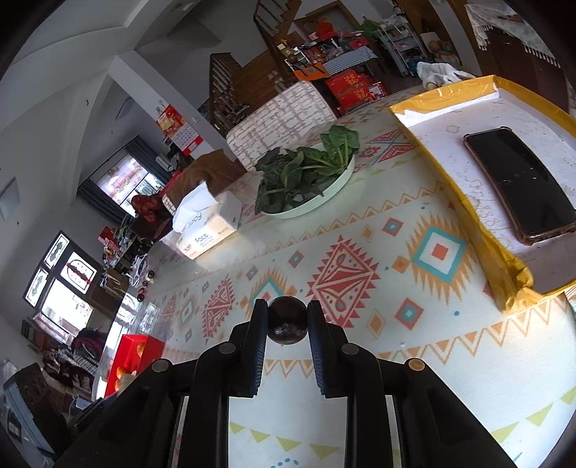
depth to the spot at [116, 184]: 461.1 cm
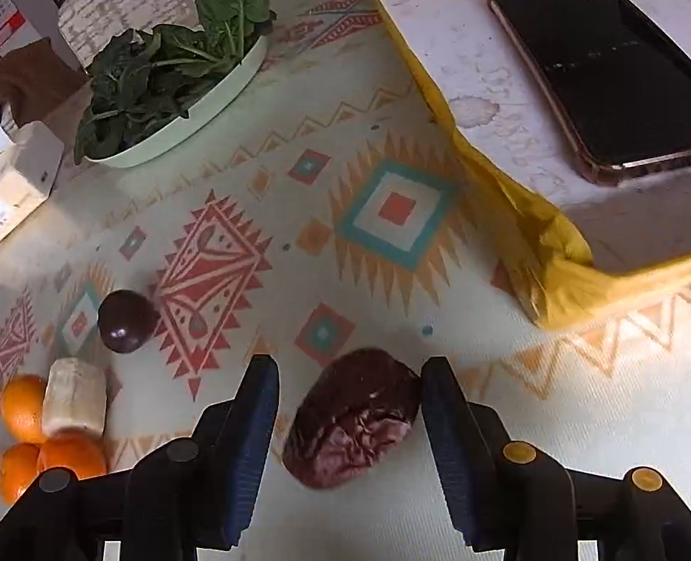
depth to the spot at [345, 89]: 22.8 cm
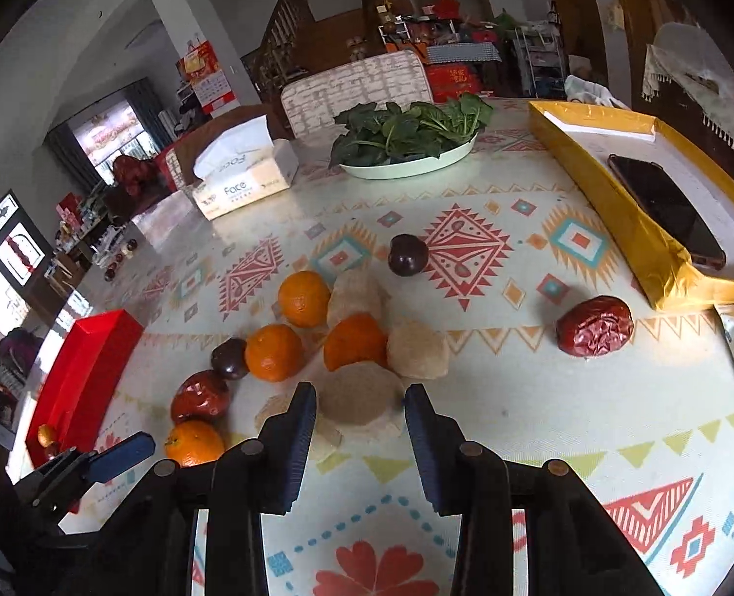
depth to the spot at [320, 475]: 12.6 cm
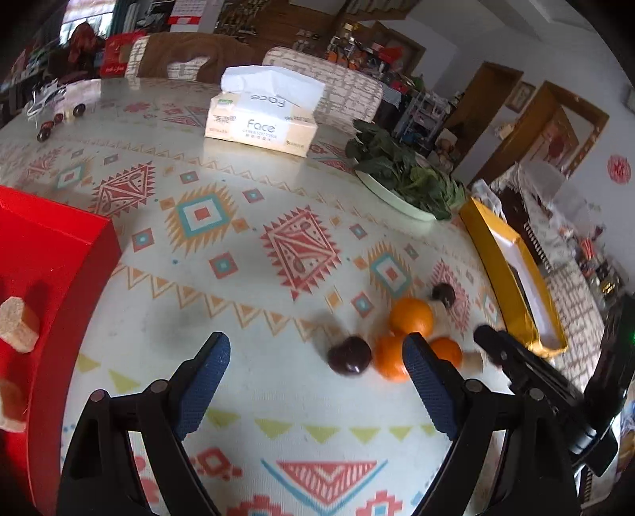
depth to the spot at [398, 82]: 196.1 cm
